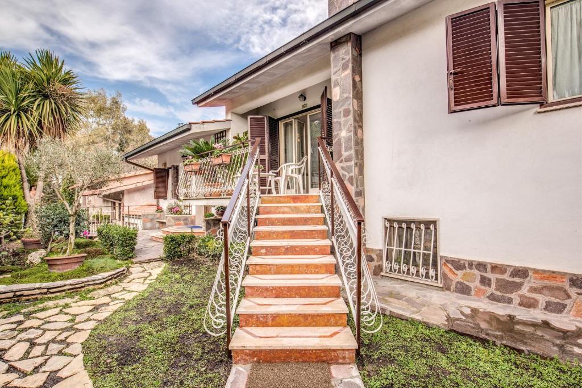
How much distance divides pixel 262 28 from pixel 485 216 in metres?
13.2

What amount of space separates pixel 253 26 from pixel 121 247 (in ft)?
37.9

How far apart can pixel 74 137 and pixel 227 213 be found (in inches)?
370

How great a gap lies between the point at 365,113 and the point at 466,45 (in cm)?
161

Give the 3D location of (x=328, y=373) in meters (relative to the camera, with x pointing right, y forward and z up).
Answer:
(0.32, 2.10, -1.51)

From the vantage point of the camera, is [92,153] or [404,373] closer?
[404,373]

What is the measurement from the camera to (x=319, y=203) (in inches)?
174

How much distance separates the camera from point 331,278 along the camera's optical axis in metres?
2.91

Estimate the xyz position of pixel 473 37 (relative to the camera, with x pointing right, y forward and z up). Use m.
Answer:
(2.21, 3.04, 1.90)

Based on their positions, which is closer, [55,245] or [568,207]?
[568,207]

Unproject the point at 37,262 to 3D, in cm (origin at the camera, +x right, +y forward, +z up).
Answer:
(-548, 542, -148)

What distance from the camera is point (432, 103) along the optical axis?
3580mm

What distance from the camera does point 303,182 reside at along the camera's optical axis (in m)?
7.09

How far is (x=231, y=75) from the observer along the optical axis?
6121mm

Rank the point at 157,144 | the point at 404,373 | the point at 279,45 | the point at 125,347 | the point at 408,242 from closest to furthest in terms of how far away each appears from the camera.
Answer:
the point at 404,373 < the point at 125,347 < the point at 408,242 < the point at 279,45 < the point at 157,144

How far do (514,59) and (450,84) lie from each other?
2.04 ft

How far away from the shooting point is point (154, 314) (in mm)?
3293

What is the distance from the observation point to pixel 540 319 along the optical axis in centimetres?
238

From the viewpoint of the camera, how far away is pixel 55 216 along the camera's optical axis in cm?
615

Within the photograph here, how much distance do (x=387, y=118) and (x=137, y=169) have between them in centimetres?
2664

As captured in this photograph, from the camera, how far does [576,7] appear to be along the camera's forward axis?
2.73m

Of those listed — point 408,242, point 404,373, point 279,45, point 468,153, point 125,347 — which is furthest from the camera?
point 279,45

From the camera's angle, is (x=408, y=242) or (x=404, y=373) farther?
(x=408, y=242)
